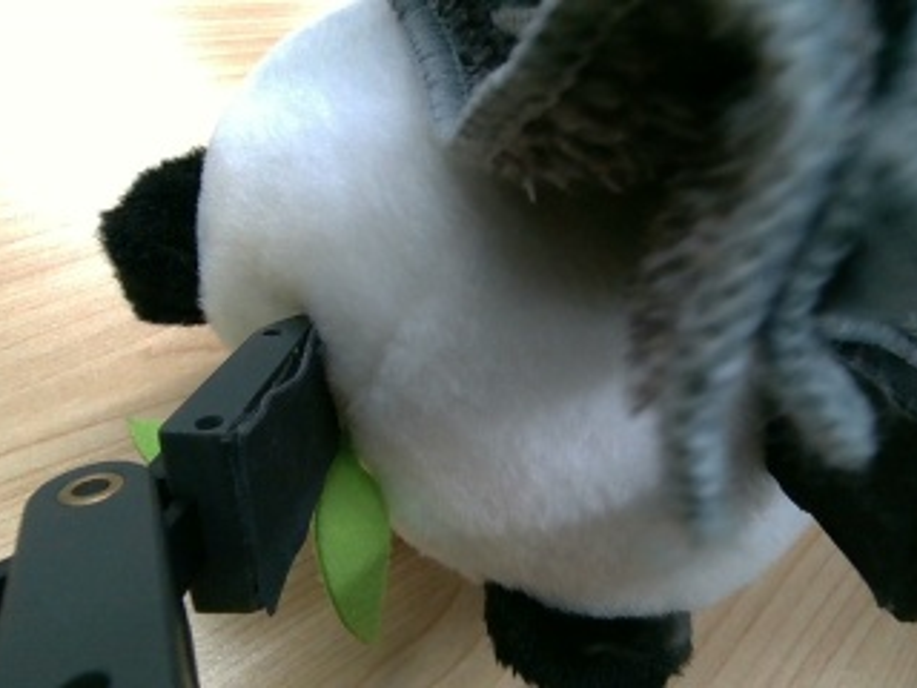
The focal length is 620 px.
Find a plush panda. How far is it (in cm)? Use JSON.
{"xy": [457, 279], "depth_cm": 8.4}
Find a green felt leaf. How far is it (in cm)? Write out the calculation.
Position in the image: (351, 508)
Opposite edges: (316, 546), (388, 546)
Size in the image = 388 - 316 = 72 px
True size ≈ 1.1 cm
Distance = focal length · true size / size in the image = 620 · 1.1 / 72 = 9.5 cm
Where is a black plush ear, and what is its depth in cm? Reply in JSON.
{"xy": [147, 227], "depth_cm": 11.6}
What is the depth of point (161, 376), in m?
0.16
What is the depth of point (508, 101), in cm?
8.1
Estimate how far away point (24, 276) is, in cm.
16.7
